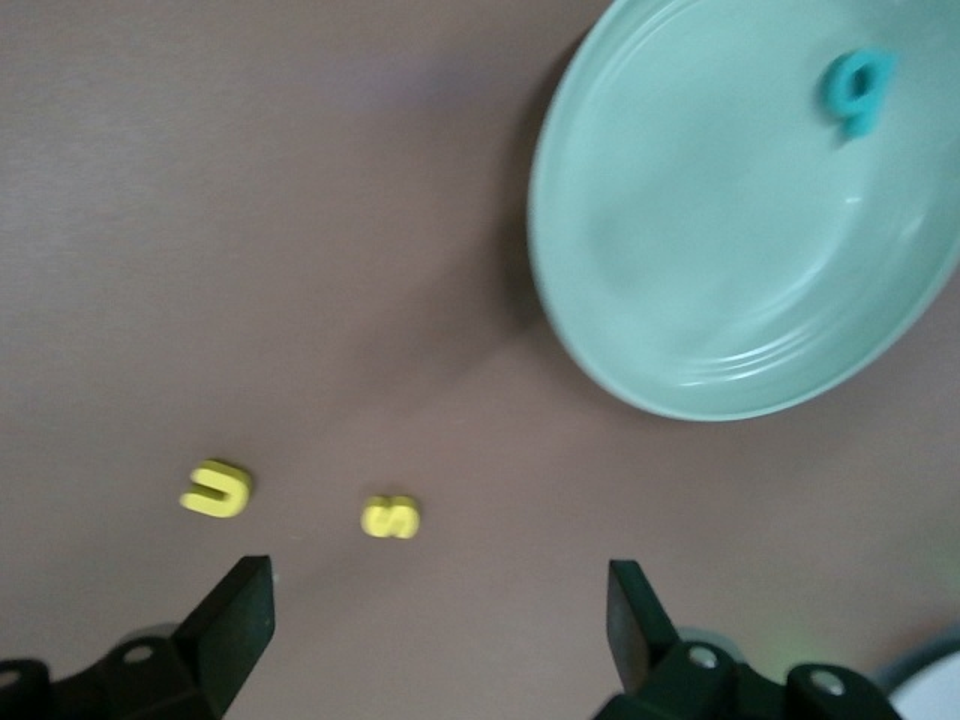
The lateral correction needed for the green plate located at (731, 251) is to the right.
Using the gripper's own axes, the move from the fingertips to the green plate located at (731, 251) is 12.2 cm to the right, 9.8 cm up and 10.5 cm forward.
